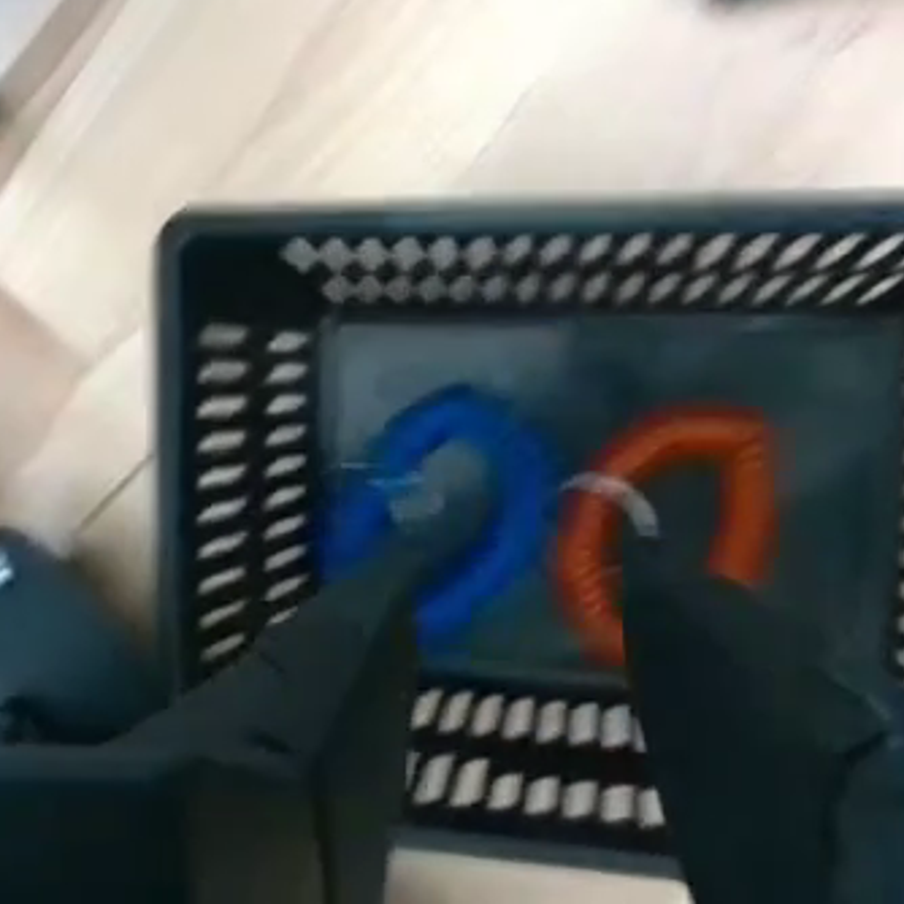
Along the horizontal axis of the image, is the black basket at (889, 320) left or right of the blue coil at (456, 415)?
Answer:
right
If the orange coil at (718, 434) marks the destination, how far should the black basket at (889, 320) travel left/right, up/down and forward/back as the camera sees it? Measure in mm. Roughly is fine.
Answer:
left by 38 mm, then down by 25 mm, then back by 2 mm
